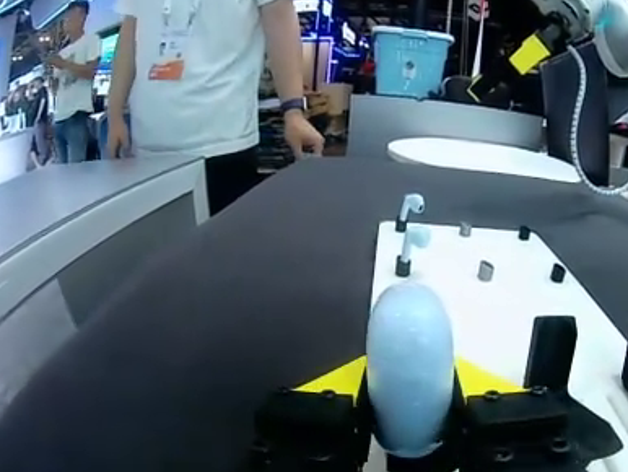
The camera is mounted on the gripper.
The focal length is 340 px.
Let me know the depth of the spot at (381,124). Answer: About 1389 millimetres.
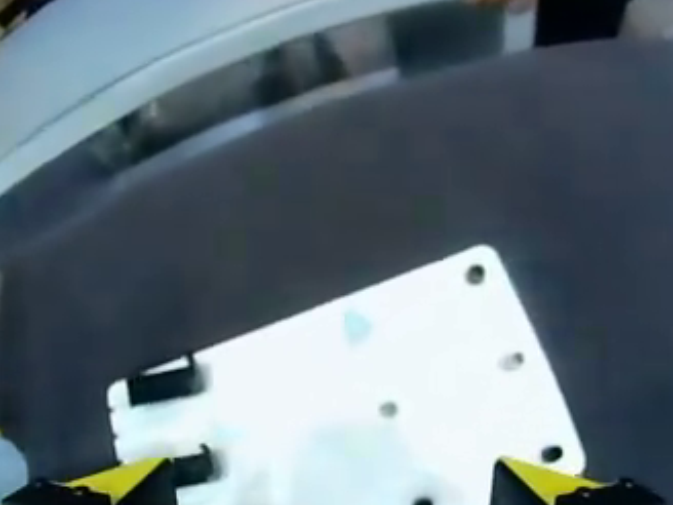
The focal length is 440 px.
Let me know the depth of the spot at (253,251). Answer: About 320 millimetres.
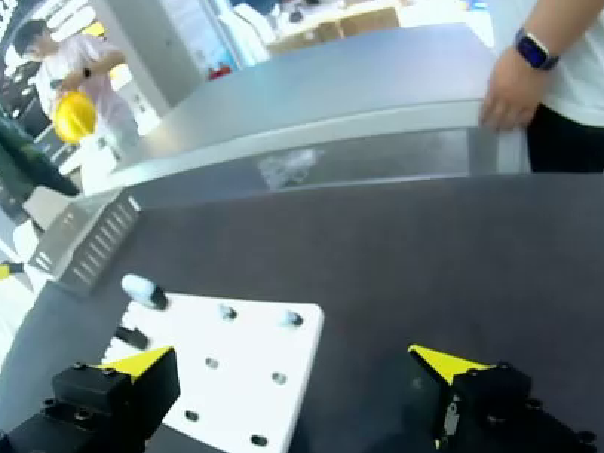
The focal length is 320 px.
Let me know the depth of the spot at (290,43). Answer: About 2748 millimetres.
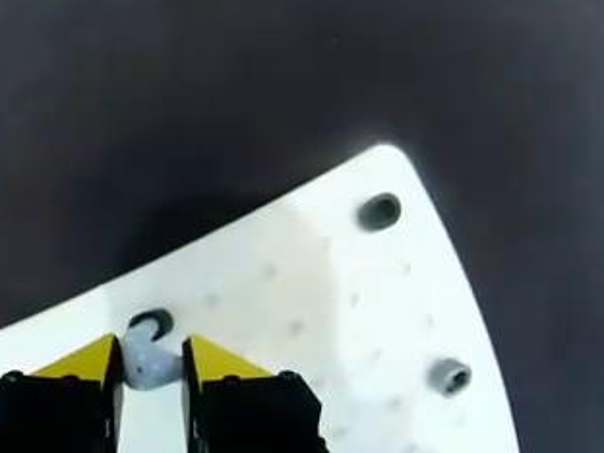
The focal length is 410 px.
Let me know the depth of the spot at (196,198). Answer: About 138 millimetres.
